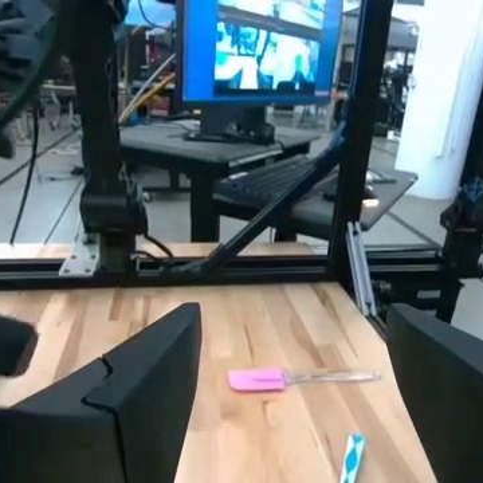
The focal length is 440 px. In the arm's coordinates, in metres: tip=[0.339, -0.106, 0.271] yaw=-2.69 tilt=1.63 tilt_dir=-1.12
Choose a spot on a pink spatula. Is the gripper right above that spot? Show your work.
Pink spatula: pixel (254, 380)
Going straight down, the gripper lands: below the picture
Error right in the picture ~ 0.010 m
Error up in the picture ~ 0.320 m
Picture right, in the arm's axes = (cos(yaw), sin(yaw)) = (cos(-2.69), sin(-2.69)) = (-0.900, -0.436)
Picture up, in the arm's axes = (-sin(yaw), cos(yaw)) = (0.436, -0.900)
Move = error right * picture right + error up * picture up = 0.010 * (-0.900, -0.436) + 0.320 * (0.436, -0.900) = (0.131, -0.292) m
New position = tip + move = (0.339, -0.106) + (0.131, -0.292) = (0.470, -0.398) m
Distance to move = sqrt(0.131**2 + (-0.292)**2) = 0.320 m
Lined up (within 0.02 m)? 0.320 >= 0.02, so no
